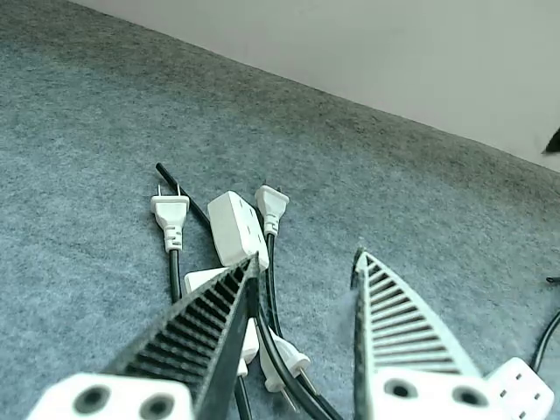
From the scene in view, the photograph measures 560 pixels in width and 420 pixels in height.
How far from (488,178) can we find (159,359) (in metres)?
0.392

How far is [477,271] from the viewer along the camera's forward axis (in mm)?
292

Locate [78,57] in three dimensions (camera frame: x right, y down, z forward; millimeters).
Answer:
(-176, -136, 347)

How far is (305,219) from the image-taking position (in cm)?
28.2

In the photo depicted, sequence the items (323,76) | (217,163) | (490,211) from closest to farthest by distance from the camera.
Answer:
(217,163) < (490,211) < (323,76)

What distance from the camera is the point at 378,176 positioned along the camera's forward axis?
346 millimetres

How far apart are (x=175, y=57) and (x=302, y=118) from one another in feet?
0.463

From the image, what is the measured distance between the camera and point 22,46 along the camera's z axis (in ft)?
1.103

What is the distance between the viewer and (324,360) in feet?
0.681

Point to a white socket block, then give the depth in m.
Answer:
[234, 229], 0.221 m

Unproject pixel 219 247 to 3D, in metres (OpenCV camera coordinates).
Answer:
(-0.034, 0.020, 0.223)

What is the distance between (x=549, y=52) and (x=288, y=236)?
1.031ft

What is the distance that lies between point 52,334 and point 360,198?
0.227 meters

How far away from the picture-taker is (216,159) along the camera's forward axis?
0.988 ft

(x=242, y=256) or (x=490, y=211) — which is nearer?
(x=242, y=256)

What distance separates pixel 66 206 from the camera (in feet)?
0.762

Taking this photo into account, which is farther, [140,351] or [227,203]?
[227,203]

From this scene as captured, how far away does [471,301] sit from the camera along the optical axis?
26.8cm
